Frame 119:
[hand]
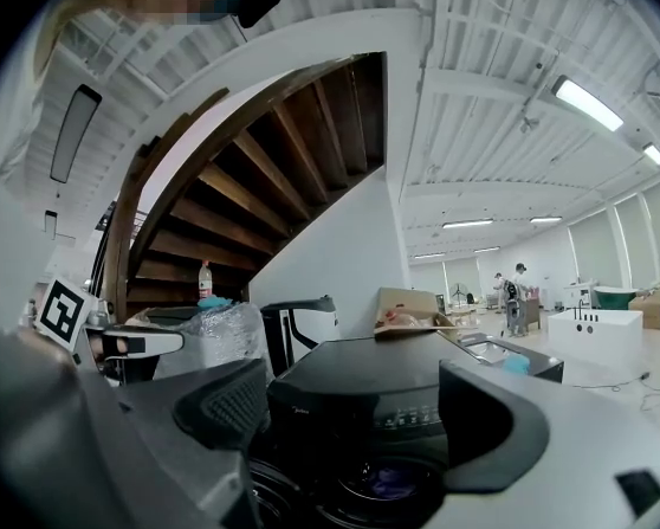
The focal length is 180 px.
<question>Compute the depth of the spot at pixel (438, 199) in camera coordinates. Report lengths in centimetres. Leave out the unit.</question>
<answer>262</answer>
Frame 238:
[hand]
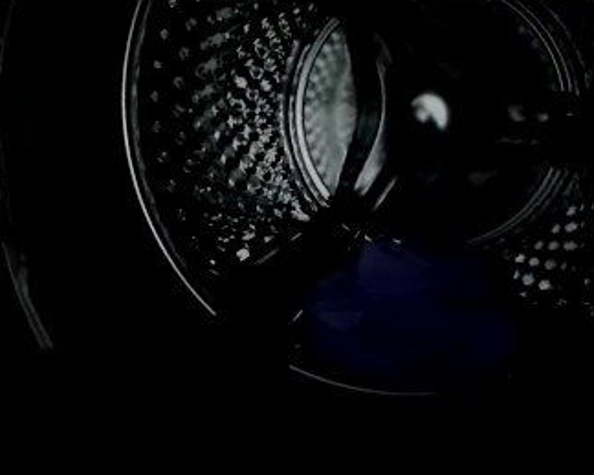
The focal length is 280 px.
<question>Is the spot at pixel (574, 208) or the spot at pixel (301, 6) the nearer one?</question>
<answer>spot at pixel (574, 208)</answer>
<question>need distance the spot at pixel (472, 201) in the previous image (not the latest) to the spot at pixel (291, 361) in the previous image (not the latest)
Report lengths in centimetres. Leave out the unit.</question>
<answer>369</answer>
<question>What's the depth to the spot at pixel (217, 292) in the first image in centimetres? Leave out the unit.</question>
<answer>183</answer>
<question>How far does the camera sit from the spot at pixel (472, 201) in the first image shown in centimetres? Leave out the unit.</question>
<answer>259</answer>
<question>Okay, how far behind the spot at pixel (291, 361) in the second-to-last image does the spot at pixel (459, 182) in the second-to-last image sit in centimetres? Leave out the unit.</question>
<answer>99</answer>
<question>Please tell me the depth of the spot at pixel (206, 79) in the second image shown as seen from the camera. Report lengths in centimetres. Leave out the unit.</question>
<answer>38</answer>
